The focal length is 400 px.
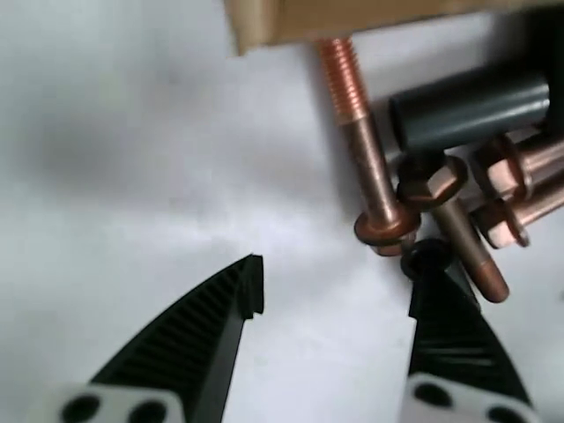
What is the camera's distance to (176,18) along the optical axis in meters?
0.095

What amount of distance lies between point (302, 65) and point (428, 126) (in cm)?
3.5

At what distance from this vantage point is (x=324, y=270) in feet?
0.483

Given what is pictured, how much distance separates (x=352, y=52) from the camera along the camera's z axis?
95mm

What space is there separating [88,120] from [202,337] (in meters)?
0.067

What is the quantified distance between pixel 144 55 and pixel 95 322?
0.391 feet

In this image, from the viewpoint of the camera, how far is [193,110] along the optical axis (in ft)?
0.358

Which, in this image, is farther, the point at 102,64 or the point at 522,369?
the point at 522,369

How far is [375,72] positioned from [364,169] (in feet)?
0.082

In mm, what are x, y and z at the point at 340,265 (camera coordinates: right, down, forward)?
(24, 22, 145)

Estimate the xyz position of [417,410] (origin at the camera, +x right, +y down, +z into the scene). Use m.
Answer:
(0.025, 0.036, 0.070)

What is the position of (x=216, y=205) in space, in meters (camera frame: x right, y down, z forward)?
(-0.019, 0.000, 0.129)

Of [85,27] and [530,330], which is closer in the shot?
[85,27]

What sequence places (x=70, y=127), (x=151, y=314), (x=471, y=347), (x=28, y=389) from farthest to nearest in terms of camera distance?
(x=28, y=389)
(x=151, y=314)
(x=70, y=127)
(x=471, y=347)

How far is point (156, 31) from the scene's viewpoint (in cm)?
9.7

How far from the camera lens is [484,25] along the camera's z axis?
3.73 inches

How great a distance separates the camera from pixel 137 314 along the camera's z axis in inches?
6.51

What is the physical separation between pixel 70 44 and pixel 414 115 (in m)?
0.087

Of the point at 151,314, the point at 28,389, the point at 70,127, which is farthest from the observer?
the point at 28,389

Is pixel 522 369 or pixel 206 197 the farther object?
pixel 522 369

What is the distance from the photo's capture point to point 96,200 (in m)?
0.129

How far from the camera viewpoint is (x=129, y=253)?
5.67 inches

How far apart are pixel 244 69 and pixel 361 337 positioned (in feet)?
0.406
